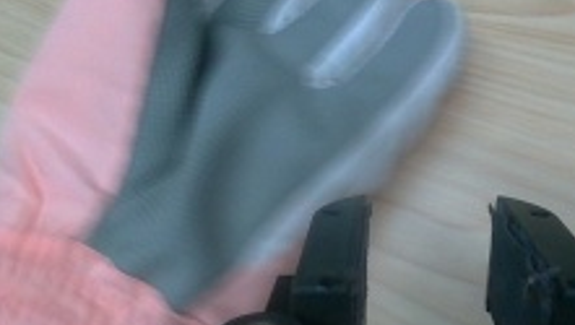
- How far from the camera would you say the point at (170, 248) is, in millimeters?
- 145 mm from the camera.
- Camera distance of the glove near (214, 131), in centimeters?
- The glove near (214, 131) sits about 16 cm away.
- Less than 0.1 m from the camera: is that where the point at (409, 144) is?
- No
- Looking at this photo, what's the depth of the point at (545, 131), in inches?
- The camera is 7 in from the point at (545, 131).
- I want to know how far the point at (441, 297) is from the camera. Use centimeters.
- 16 cm, roughly.
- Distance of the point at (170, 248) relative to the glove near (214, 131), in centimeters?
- They're about 3 cm apart.
